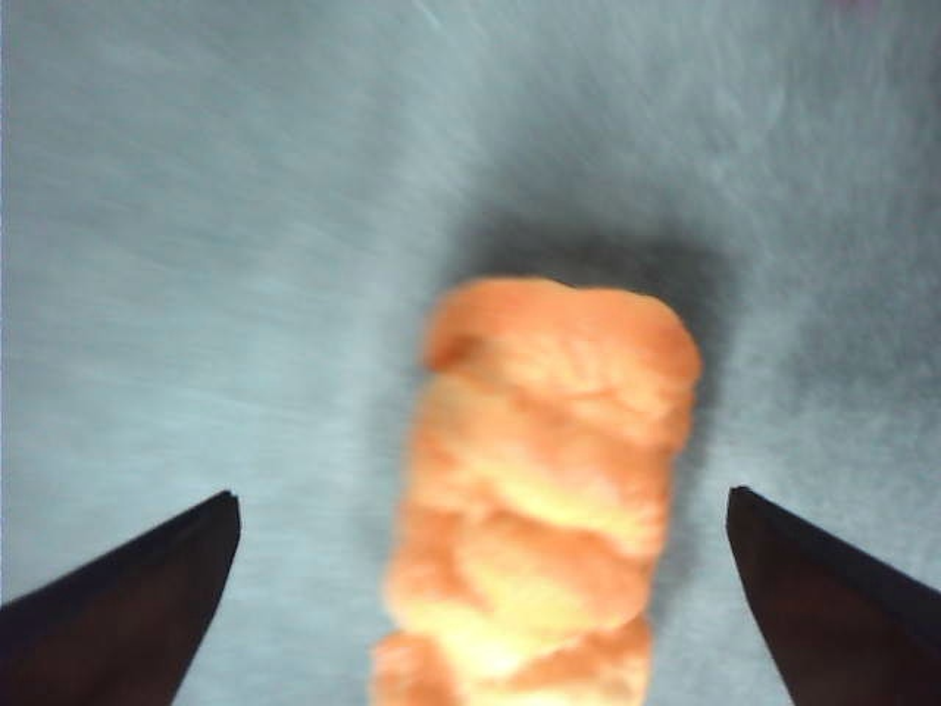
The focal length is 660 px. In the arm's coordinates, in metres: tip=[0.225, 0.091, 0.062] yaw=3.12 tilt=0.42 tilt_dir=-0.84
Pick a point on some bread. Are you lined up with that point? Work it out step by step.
Bread: at (537, 493)
Where the gripper would land: (492, 505)
Gap right in the image ≈ 0.009 m
Gap up in the image ≈ 0.003 m
Image right, in the arm's axes = (cos(yaw), sin(yaw)) = (cos(3.12), sin(3.12)) = (-1.000, 0.022)
Image up, in the arm's axes = (-sin(yaw), cos(yaw)) = (-0.022, -1.000)
Move = gap right × image right + gap up × image up = 0.009 × (-1.000, 0.022) + 0.003 × (-0.022, -1.000) = (-0.009, -0.003) m
Target = tip + move = (0.225, 0.091) + (-0.009, -0.003) = (0.216, 0.088) m
Distance to move = √((-0.009)² + (-0.003)²) = 0.009 m
Lined up (within 0.02 m)? 0.009 < 0.02, so yes
